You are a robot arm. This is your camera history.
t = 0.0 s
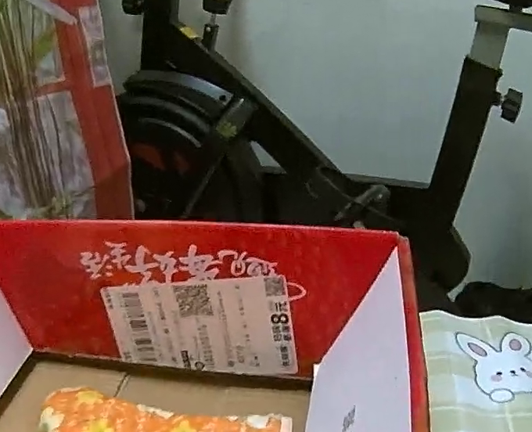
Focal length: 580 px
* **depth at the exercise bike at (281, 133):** 1071 millimeters
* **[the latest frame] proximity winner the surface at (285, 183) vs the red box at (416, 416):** the red box at (416, 416)
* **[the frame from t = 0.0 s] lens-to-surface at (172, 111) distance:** 1117 millimeters
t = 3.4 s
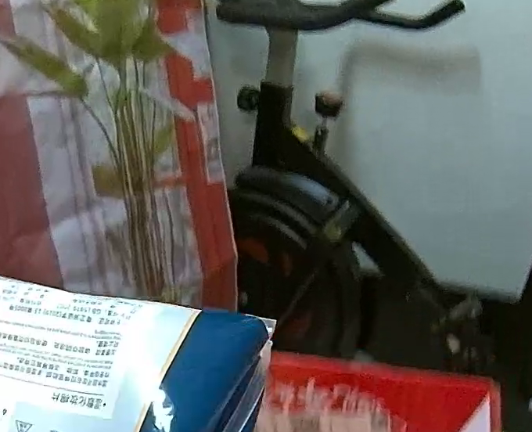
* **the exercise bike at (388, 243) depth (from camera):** 1091 millimeters
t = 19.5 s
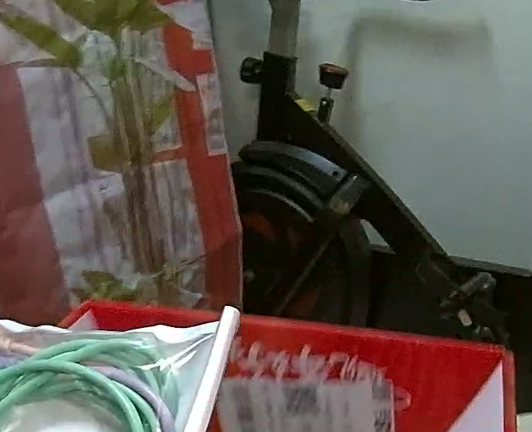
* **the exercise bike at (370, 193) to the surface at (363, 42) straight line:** 408 millimeters
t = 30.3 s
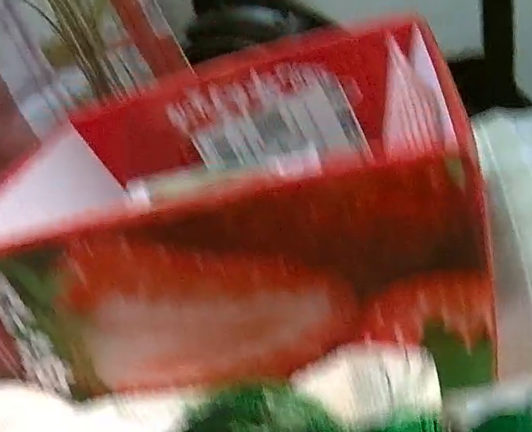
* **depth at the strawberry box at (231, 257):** 250 millimeters
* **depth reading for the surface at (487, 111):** 1029 millimeters
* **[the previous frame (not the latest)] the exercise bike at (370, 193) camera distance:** 1076 millimeters
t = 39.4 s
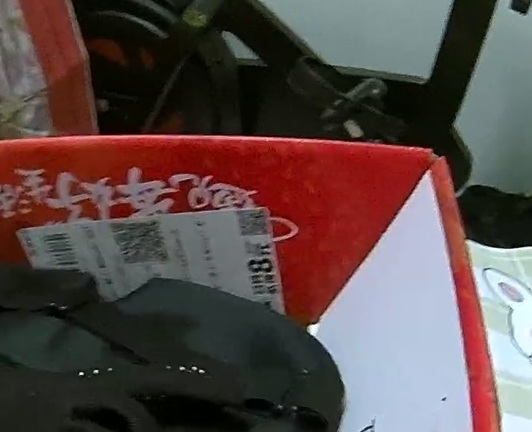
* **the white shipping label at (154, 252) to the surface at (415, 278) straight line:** 129 millimeters
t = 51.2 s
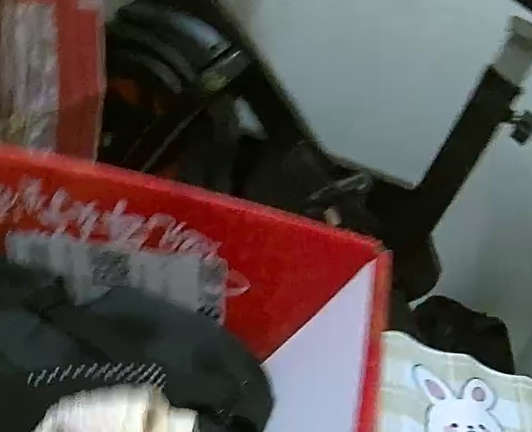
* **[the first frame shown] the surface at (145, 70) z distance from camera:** 1129 millimeters
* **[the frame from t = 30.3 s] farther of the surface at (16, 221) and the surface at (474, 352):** the surface at (16, 221)
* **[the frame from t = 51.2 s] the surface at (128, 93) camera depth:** 1079 millimeters
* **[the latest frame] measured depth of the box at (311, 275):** 288 millimeters
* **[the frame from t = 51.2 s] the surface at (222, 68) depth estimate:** 983 millimeters
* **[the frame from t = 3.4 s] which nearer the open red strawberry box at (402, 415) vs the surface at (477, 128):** the open red strawberry box at (402, 415)
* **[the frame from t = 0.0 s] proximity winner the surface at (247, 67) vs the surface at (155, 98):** the surface at (155, 98)
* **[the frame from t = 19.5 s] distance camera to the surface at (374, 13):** 1246 millimeters
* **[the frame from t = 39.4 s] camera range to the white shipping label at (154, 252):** 280 millimeters
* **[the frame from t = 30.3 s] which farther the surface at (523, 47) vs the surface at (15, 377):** the surface at (523, 47)
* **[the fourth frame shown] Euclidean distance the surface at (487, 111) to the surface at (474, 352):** 883 millimeters
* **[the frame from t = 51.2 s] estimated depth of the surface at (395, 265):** 979 millimeters
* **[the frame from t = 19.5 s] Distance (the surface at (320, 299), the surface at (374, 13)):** 640 millimeters
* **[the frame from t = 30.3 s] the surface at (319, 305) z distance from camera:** 253 millimeters
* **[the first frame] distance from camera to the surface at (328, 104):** 1291 millimeters
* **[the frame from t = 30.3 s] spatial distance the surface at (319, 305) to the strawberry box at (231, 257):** 43 millimeters
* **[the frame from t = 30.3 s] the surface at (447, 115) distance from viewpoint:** 241 millimeters
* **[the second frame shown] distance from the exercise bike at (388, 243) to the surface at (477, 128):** 356 millimeters
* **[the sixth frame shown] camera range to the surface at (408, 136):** 1176 millimeters
